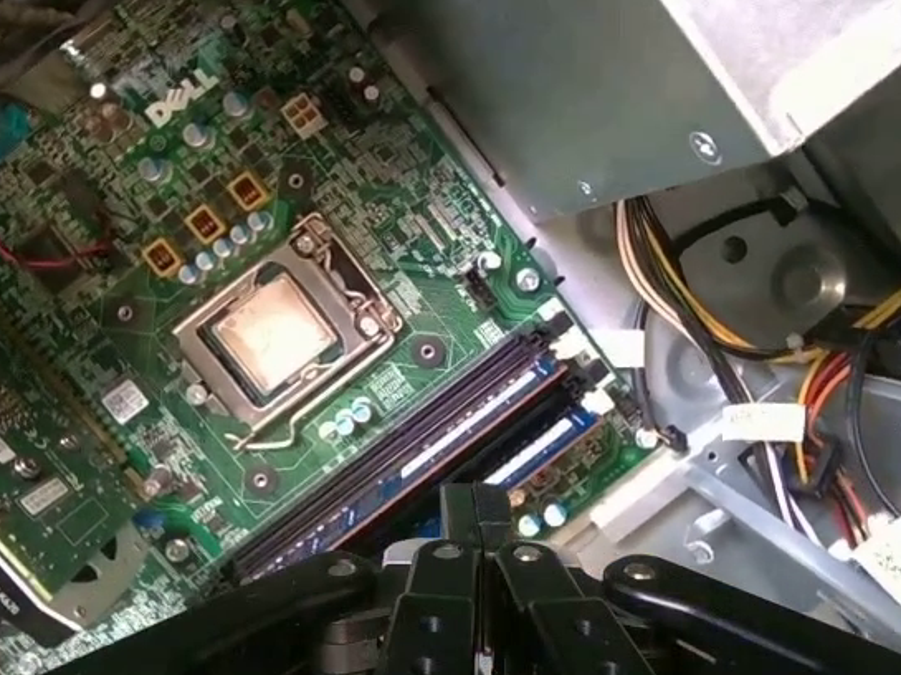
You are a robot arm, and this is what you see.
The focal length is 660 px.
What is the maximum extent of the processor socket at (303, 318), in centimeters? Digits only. 6.8
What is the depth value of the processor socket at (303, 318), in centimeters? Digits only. 22.3
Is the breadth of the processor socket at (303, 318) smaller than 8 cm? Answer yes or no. Yes.
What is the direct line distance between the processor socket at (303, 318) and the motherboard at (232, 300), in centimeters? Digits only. 2.5
